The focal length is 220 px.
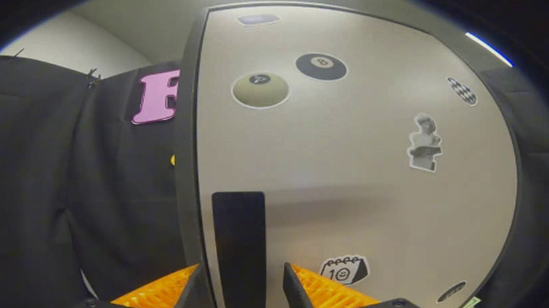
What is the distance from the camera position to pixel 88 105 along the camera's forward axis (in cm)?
44.4

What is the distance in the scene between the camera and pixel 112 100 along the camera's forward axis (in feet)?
1.71

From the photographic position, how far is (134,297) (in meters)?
0.07

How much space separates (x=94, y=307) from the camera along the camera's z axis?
0.151 feet

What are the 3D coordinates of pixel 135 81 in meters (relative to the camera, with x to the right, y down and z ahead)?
(-0.402, -0.290, 0.559)

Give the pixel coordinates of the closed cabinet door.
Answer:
[365, 201]

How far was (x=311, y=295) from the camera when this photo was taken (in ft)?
0.30

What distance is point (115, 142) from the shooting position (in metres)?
0.50

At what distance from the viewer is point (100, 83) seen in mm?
487

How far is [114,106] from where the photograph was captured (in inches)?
20.51
